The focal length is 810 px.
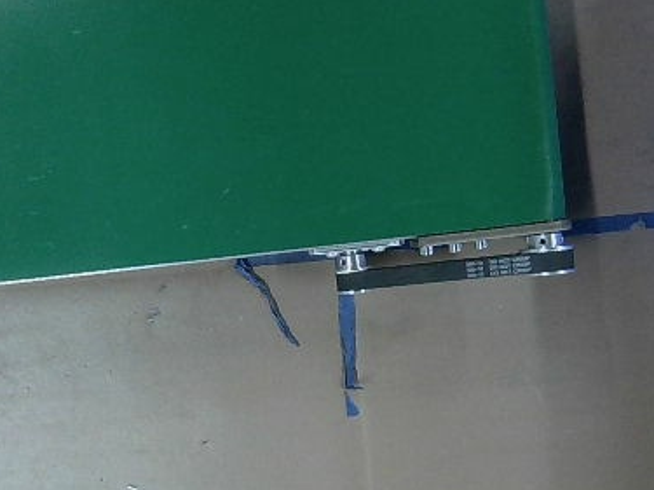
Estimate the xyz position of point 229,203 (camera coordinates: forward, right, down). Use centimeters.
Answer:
(41.6, -5.1, -2.2)

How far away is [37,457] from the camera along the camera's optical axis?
483 mm

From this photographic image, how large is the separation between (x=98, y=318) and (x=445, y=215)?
0.219 m

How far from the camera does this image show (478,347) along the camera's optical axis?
494 mm

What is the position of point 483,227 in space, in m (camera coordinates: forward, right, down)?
(0.420, 0.080, -0.009)

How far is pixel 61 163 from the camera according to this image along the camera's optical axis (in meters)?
0.414

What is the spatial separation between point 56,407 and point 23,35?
21.9 centimetres

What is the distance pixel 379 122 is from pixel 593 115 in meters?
0.153

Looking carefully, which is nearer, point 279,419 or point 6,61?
point 6,61

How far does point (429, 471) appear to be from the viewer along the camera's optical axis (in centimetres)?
49.4

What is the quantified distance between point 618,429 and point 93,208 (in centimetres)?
33.8

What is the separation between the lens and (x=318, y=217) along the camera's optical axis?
1.369ft

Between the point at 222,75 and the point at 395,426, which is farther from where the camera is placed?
the point at 395,426

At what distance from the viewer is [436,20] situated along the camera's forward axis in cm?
42.1

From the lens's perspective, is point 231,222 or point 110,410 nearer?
point 231,222

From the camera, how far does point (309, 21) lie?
41.8 cm

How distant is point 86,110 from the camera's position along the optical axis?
41.4cm

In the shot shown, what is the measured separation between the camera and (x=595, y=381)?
1.633ft

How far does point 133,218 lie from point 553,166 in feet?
0.714

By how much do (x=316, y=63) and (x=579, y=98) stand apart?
0.570 ft

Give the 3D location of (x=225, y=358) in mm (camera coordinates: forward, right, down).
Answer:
(488, -62, 69)
